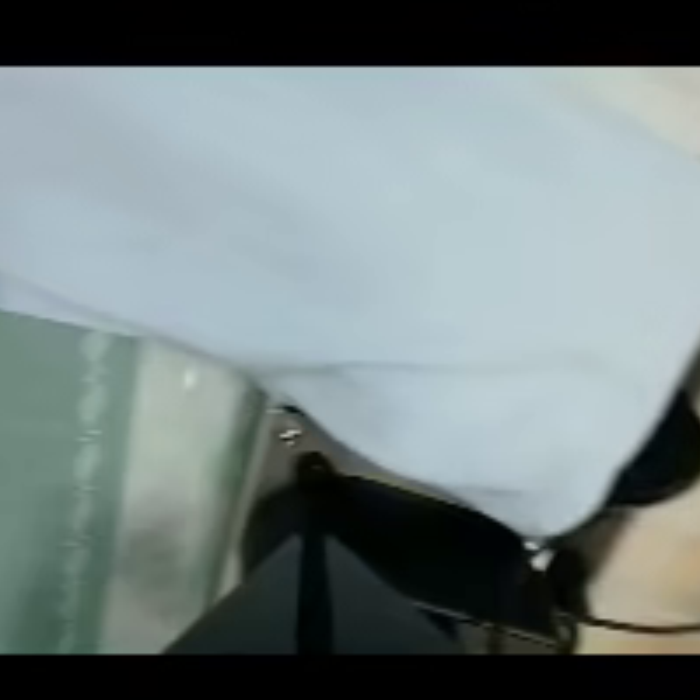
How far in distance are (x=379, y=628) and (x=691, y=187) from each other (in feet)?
0.951

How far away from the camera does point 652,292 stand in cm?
38.1

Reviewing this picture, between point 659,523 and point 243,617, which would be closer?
point 243,617

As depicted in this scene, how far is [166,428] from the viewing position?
0.393m

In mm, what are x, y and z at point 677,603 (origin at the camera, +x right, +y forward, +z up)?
(200, 497, -156)

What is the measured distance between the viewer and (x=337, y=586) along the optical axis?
0.163 meters

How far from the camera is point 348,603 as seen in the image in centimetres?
15.3

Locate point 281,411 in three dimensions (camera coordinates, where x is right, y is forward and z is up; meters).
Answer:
(-0.034, 0.393, -0.030)

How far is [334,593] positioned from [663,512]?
13.85 inches

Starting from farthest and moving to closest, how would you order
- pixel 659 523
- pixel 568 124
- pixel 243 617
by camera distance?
pixel 659 523 → pixel 568 124 → pixel 243 617

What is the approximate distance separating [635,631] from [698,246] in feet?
0.849

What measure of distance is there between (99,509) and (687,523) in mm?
330

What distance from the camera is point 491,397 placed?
0.383 metres

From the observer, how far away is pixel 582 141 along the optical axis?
34.5 cm

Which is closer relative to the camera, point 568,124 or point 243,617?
point 243,617

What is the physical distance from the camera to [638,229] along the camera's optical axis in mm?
367

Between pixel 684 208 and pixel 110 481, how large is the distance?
301mm

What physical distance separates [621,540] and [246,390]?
239 mm

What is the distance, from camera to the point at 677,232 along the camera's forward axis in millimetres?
371

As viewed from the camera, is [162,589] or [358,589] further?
[162,589]

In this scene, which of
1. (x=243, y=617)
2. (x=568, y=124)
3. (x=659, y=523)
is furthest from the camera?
(x=659, y=523)

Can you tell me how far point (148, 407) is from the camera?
1.269ft

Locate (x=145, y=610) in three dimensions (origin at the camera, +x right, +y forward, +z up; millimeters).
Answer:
(-117, 446, -150)
